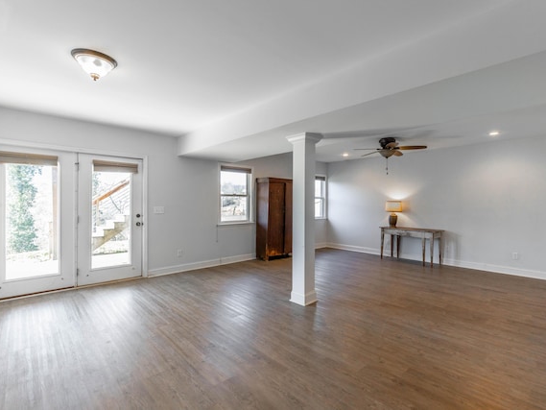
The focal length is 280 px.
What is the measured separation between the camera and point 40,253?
4120 millimetres

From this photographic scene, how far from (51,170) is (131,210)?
50.1 inches

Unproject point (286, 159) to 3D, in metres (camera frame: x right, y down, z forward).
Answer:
(0.36, -1.20, 7.31)

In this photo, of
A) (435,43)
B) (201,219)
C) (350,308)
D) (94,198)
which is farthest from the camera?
(201,219)

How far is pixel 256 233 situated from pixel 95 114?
3945 mm

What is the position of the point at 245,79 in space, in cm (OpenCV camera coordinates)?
(-29, -131, 288)

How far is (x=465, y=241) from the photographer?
5634 mm

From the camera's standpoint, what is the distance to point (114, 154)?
15.5ft

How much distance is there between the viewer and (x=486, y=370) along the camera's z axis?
2216mm

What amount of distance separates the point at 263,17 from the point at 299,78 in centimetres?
96

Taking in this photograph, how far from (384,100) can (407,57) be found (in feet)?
1.15

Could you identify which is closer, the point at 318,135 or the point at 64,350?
the point at 64,350

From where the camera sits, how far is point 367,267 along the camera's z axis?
572cm

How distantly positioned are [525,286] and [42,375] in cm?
625

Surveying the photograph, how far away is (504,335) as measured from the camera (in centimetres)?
278

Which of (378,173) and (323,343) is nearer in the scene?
(323,343)

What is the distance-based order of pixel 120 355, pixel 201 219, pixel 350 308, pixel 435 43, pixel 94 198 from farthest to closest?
pixel 201 219 > pixel 94 198 > pixel 350 308 > pixel 120 355 > pixel 435 43

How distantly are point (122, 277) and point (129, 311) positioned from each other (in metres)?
1.60

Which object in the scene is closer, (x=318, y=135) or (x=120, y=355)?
(x=120, y=355)

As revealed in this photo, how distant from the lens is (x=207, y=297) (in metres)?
4.01

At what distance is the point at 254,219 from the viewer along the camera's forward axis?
6668 millimetres

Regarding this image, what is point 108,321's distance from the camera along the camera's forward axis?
10.6ft

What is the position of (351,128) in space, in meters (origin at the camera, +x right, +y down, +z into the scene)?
(0.96, -0.94, 3.35)
